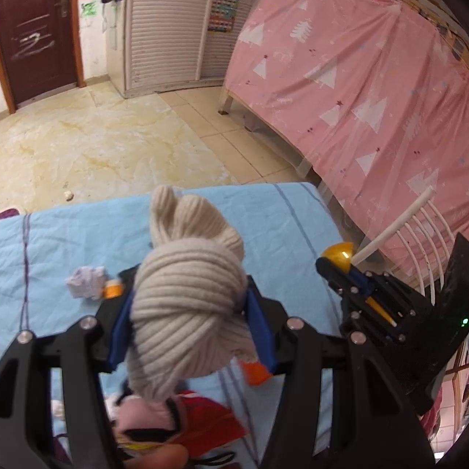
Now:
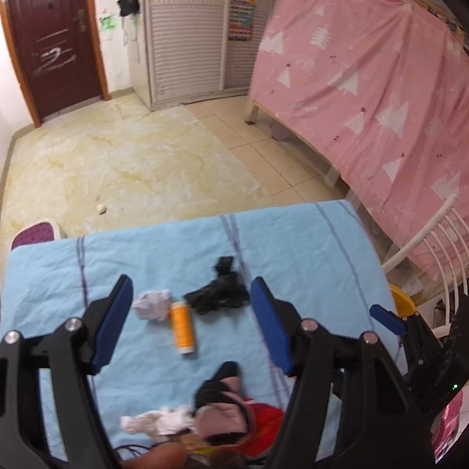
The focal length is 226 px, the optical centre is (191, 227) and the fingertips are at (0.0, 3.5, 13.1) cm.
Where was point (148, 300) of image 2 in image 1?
[81, 276]
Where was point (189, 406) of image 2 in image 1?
[118, 394]
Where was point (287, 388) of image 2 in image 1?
[235, 382]
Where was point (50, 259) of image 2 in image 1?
out of view
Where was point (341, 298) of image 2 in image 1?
[300, 285]
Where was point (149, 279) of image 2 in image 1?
[88, 257]
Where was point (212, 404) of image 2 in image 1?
[138, 392]
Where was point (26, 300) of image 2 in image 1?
out of view
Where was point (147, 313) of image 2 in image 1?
[80, 291]
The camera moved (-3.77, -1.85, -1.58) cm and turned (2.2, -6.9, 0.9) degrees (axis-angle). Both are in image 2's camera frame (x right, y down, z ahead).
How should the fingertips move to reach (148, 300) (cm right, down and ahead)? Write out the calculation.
Same point in image 1: (81, 276)
Lens distortion: too large to triangulate
Depth by eye ≈ 22.4 cm
Right of the camera ≈ -4.4 cm
Down from the camera ≈ 7.6 cm
From the fingertips = (right, down, depth) − fingertips = (-4.4, 7.6, 22.4) − (0.0, 3.5, 13.1) = (-4.4, 4.1, 9.3) cm
Between the fingers? no
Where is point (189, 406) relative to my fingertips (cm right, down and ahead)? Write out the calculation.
Same point in image 1: (118, 394)
Lens distortion: too large to triangulate
Depth by eye ≈ 16.4 cm
Right of the camera ≈ -0.2 cm
Down from the camera ≈ 17.1 cm
From the fingertips = (right, down, depth) − fingertips = (-0.2, 17.1, 16.4) − (0.0, 3.5, 13.1) = (-0.2, 13.6, 3.3) cm
Between the fingers? no
